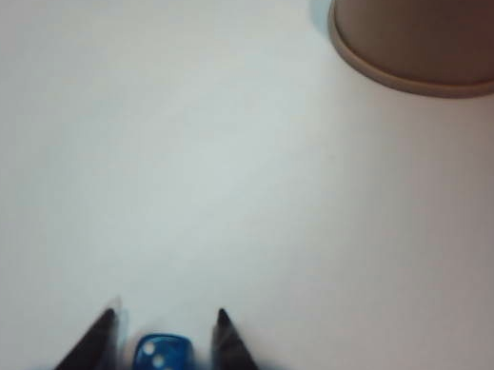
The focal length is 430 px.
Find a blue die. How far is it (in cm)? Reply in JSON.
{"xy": [159, 360], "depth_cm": 9.7}
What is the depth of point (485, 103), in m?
0.130
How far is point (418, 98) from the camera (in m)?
0.135
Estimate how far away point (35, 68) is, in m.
0.172
